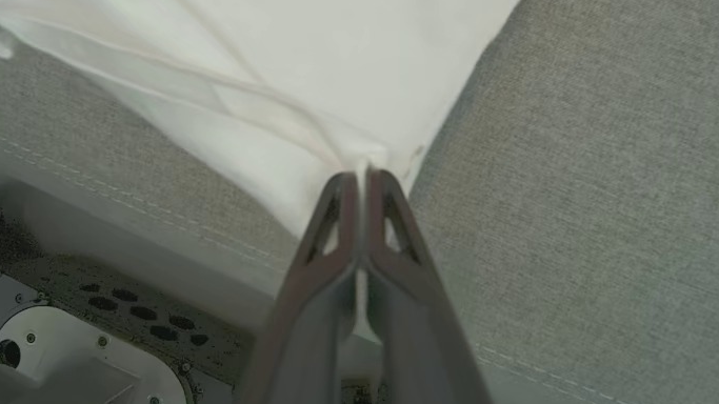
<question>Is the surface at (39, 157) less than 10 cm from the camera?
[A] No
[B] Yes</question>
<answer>A</answer>
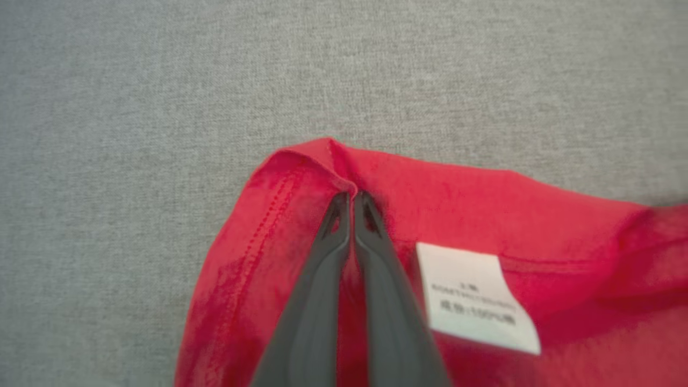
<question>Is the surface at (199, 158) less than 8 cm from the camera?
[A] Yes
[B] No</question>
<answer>B</answer>
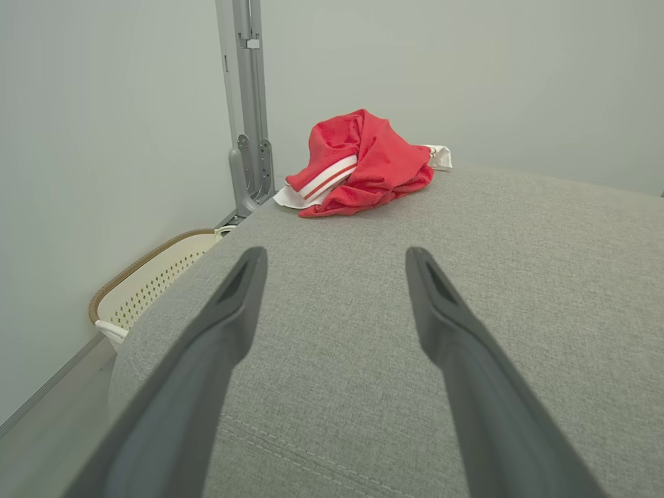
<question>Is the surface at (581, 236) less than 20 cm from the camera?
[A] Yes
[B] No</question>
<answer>B</answer>
